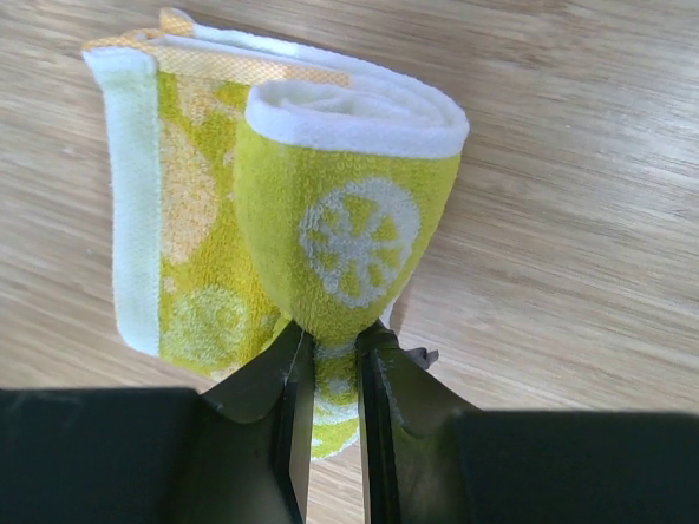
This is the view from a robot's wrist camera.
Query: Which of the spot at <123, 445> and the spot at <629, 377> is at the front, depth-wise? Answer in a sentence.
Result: Weighing the spot at <123, 445> against the spot at <629, 377> for camera distance, the nearer is the spot at <123, 445>.
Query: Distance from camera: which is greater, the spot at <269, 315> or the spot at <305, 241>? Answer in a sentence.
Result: Of the two, the spot at <269, 315> and the spot at <305, 241>, the farther is the spot at <269, 315>.
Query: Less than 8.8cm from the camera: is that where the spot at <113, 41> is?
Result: Nope
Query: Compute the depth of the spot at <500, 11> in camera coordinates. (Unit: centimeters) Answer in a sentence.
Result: Judging by eye, the spot at <500, 11> is 11.4cm from the camera.
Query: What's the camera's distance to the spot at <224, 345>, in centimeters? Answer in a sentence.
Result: From the viewpoint of this photo, the spot at <224, 345> is 17.5cm away.
